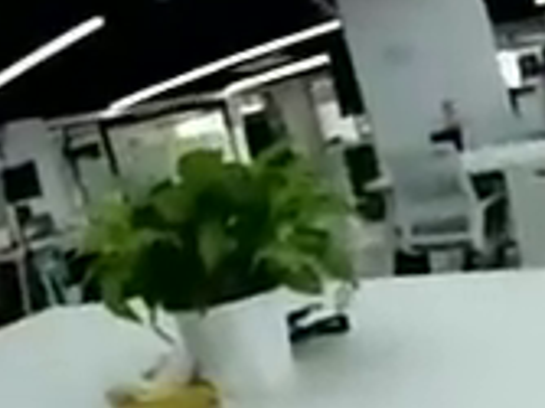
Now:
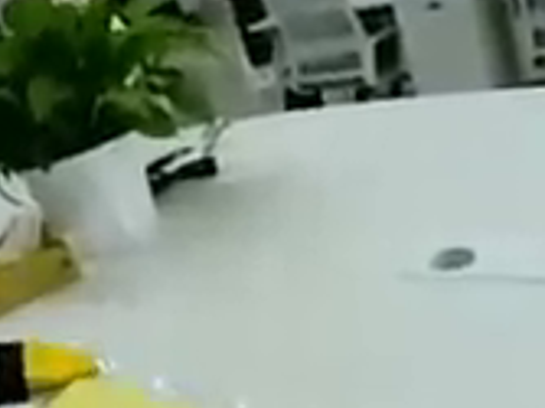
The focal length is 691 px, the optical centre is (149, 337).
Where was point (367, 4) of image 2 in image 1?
[479, 168]
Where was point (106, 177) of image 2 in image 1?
[250, 325]
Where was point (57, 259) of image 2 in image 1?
[204, 397]
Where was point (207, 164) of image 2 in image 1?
[340, 321]
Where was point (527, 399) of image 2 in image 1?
out of view
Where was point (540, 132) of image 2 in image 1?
out of view
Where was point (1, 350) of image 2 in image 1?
moved
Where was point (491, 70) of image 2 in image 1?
out of view
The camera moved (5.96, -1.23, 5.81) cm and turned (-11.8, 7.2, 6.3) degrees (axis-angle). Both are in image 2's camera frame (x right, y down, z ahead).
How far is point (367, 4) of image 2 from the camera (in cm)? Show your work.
Same point in image 1: (479, 168)
Lens distortion: too large to triangulate
Estimated depth ≈ 303.1 cm
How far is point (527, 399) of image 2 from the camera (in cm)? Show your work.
Same point in image 1: out of view, so can't triangulate
Estimated depth ≈ 37.3 cm
